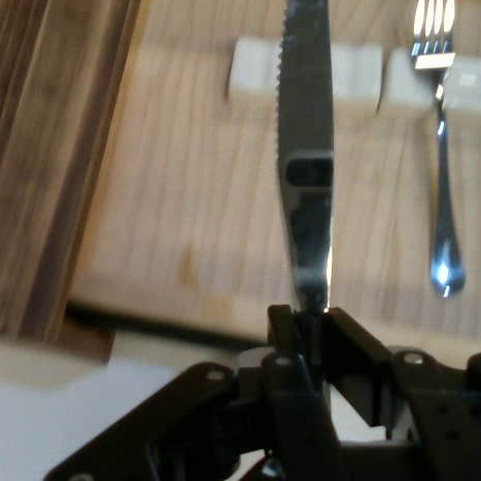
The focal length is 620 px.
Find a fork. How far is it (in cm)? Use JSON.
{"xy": [443, 182], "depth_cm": 42.9}
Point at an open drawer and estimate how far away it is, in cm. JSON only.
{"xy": [179, 224], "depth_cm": 44.2}
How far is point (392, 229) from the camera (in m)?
0.427
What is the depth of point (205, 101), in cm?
46.4
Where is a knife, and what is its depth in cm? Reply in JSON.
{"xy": [307, 141], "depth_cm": 16.5}
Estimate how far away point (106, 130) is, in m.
0.353
